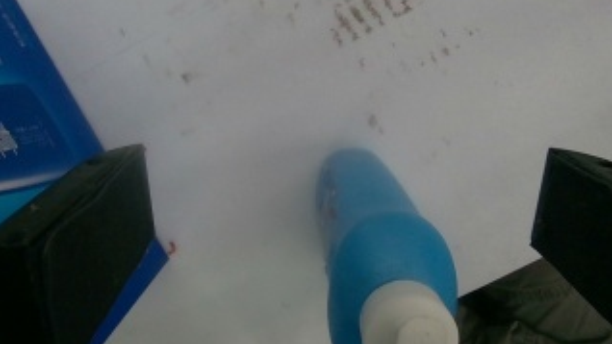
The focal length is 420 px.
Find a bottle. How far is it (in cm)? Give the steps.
Location: (389, 264)
Opposite edges: (328, 262), (447, 250)
Size in pixels = sqrt((447 - 328)**2 + (262 - 250)**2) = 120 px
Real size ~ 4.8 cm
Distance = focal length * real size / size in pixels = 420 * 4.8 / 120 = 16.8 cm
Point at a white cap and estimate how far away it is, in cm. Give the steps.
Location: (410, 335)
Opposite edges: (360, 321), (453, 321)
Size in pixels = 453 - 360 = 93 px
Real size ~ 3.0 cm
Distance = focal length * real size / size in pixels = 420 * 3.0 / 93 = 13.5 cm
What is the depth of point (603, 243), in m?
0.077
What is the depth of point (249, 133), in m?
0.322
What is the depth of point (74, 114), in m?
0.305
